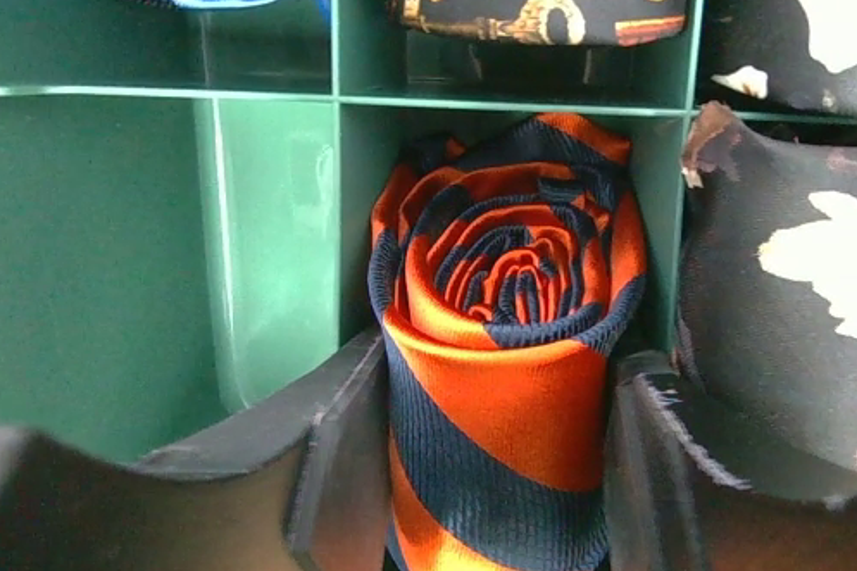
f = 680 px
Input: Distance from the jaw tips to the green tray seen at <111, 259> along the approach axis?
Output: Approx. 0.8 centimetres.
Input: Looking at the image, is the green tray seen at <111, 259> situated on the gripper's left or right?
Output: Left.
